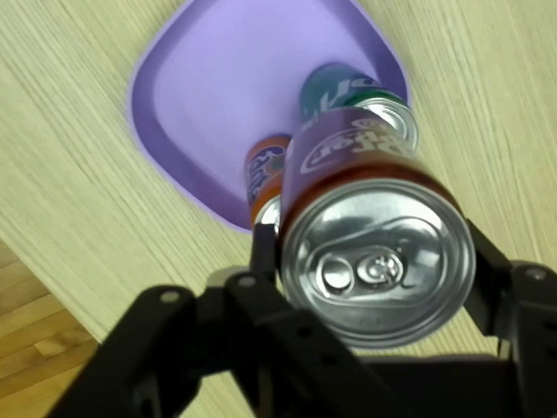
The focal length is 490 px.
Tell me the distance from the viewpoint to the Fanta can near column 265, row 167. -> Maybe 34.3 cm.
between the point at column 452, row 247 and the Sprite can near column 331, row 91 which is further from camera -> I think the Sprite can near column 331, row 91.
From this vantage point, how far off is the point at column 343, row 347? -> About 9.3 cm.
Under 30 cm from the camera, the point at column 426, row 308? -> yes
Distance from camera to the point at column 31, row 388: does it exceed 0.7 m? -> yes
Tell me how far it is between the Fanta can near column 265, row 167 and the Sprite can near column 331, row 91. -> It comes to 6.9 cm.
